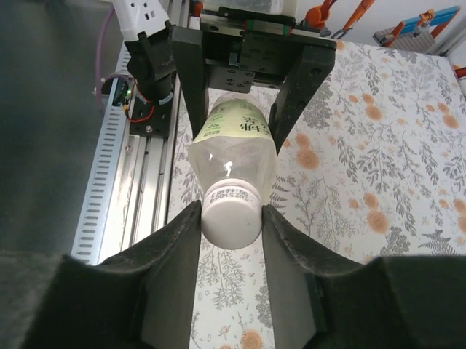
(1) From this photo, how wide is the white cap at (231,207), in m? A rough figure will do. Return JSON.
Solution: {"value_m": 0.03}
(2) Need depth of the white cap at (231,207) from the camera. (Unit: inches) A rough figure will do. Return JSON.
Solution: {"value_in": 5}
